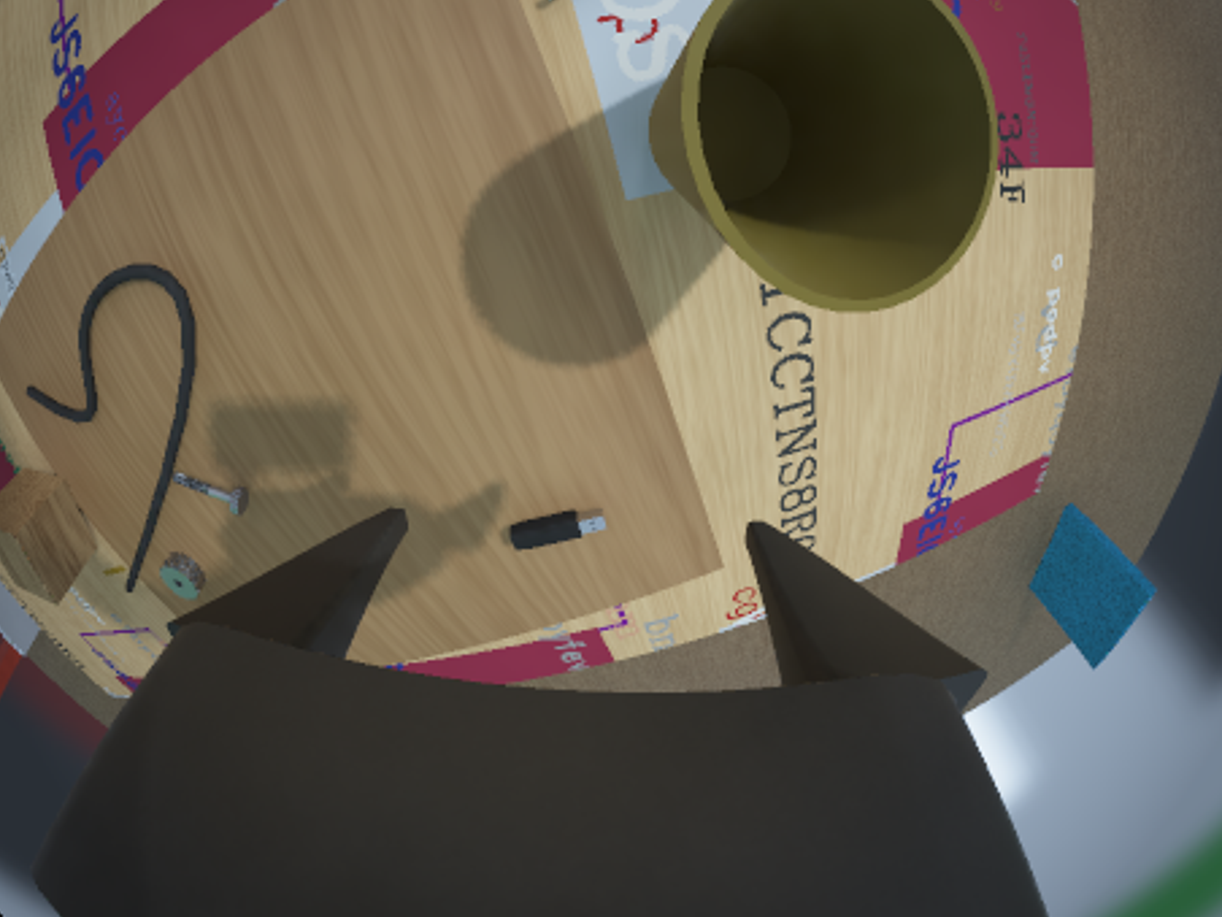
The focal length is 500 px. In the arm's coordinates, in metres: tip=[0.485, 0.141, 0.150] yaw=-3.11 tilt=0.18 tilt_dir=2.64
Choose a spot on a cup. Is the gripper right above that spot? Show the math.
Cup: at (831, 128)
Where the gripper would land: (556, 348)
Gap right in the image: about 0.090 m
Gap up in the image: about 0.088 m
Image right, in the arm's axes = (cos(yaw), sin(yaw)) = (cos(-3.11), sin(-3.11)) = (-1.000, -0.032)
Image up, in the arm's axes = (-sin(yaw), cos(yaw)) = (0.032, -1.000)
Move = gap right * image right + gap up * image up = 0.090 * (-1.000, -0.032) + 0.088 * (0.032, -1.000) = (-0.087, -0.091) m
New position = tip + move = (0.485, 0.141) + (-0.087, -0.091) = (0.398, 0.050) m
Length of the move = sqrt((-0.087)^2 + (-0.091)^2) = 0.126 m
Lined up (within 0.02 m)? 0.126 >= 0.02, so no
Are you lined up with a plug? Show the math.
Plug: at (555, 528)
Where the gripper would land: (556, 348)
Gap right in the image: about -0.005 m
Gap up in the image: about -0.082 m
Image right, in the arm's axes = (cos(yaw), sin(yaw)) = (cos(-3.11), sin(-3.11)) = (-1.000, -0.032)
Image up, in the arm's axes = (-sin(yaw), cos(yaw)) = (0.032, -1.000)
Move = gap right * image right + gap up * image up = -0.005 * (-1.000, -0.032) + (-0.082) * (0.032, -1.000) = (0.002, 0.082) m
New position = tip + move = (0.485, 0.141) + (0.002, 0.082) = (0.487, 0.223) m
Length of the move = sqrt(0.002^2 + 0.082^2) = 0.082 m
Lined up (within 0.02 m)? 0.082 >= 0.02, so no
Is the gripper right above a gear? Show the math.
Gear: at (182, 574)
Where the gripper would land: (556, 348)
Gap right in the image: about -0.236 m
Gap up in the image: about -0.117 m
Image right, in the arm's axes = (cos(yaw), sin(yaw)) = (cos(-3.11), sin(-3.11)) = (-1.000, -0.032)
Image up, in the arm's axes = (-sin(yaw), cos(yaw)) = (0.032, -1.000)
Move = gap right * image right + gap up * image up = -0.236 * (-1.000, -0.032) + (-0.117) * (0.032, -1.000) = (0.232, 0.125) m
New position = tip + move = (0.485, 0.141) + (0.232, 0.125) = (0.717, 0.266) m
Length of the move = sqrt(0.232^2 + 0.125^2) = 0.264 m
Lined up (within 0.02 m)? 0.264 >= 0.02, so no
